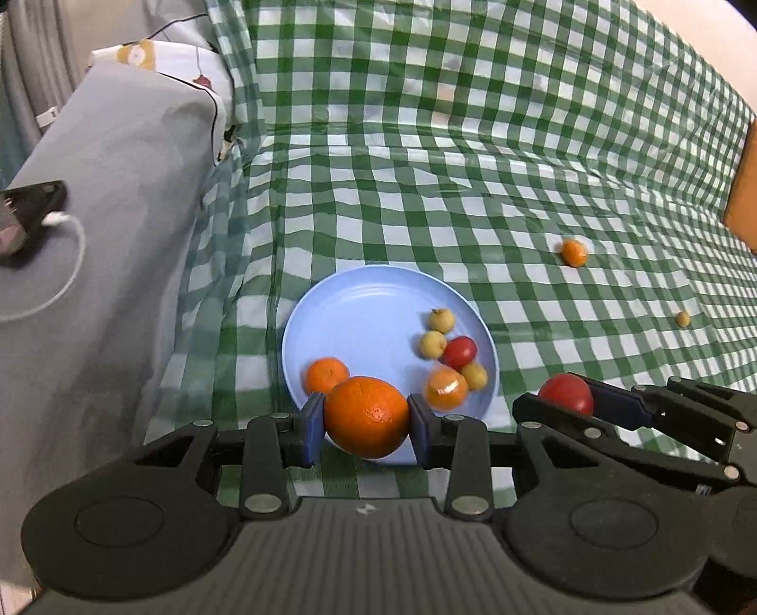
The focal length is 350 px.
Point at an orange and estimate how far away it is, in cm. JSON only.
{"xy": [366, 415], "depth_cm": 12.5}
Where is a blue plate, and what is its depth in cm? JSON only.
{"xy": [364, 317], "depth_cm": 33.9}
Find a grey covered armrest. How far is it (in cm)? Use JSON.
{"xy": [127, 144], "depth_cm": 24.5}
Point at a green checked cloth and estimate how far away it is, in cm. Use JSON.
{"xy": [445, 139], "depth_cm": 54.2}
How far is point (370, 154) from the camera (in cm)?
49.3
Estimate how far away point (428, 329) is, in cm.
34.1
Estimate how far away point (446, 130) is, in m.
0.56
